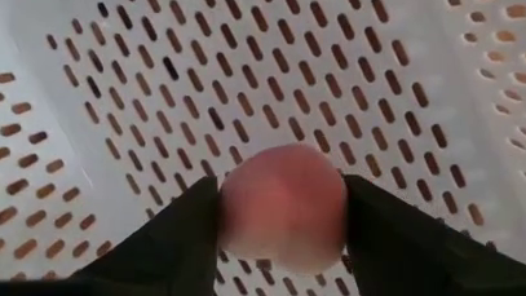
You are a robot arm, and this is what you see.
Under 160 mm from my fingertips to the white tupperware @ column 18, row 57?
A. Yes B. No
A.
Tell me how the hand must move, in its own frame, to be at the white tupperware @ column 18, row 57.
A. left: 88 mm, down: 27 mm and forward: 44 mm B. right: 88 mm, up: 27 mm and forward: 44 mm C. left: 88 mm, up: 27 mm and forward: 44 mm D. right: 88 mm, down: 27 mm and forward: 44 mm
C.
